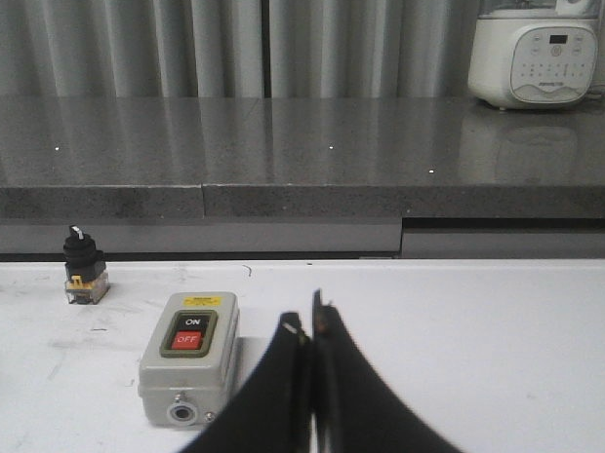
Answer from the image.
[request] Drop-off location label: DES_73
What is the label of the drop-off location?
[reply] DES_73
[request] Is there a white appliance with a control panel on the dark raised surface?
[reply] Yes, there is
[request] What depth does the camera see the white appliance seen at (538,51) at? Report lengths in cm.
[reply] 83.1 cm
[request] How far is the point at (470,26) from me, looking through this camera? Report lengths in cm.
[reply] 105.0 cm
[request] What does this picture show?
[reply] A dark gripper reaches over a white surface holding a grey button box and a small black-topped object, with a white appliance on a dark glossy counter behind.
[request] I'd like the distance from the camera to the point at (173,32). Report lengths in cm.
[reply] 105.7 cm
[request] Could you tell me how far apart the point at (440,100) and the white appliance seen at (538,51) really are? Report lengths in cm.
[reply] 23.3 cm
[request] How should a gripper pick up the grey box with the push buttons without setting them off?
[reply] Grip its sides, avoiding the buttons
